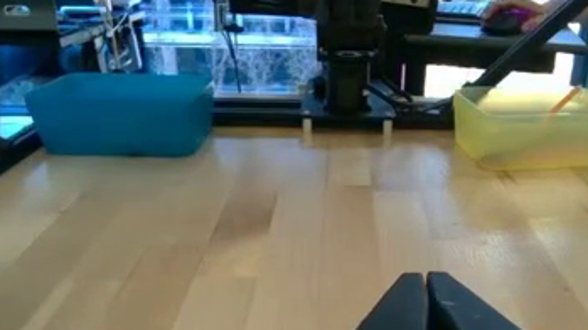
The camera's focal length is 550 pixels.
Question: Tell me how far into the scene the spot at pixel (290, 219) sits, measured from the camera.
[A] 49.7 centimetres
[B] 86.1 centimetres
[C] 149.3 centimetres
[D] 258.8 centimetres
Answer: [A]

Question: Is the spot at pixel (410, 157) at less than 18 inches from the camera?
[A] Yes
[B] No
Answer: [B]

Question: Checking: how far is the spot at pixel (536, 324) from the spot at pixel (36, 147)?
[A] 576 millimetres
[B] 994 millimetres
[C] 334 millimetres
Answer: [A]

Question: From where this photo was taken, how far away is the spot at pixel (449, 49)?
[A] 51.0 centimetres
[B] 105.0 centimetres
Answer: [B]

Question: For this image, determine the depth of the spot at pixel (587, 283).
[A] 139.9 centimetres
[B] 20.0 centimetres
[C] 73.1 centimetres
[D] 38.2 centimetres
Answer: [D]

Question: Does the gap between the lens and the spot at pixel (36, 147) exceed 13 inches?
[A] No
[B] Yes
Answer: [B]

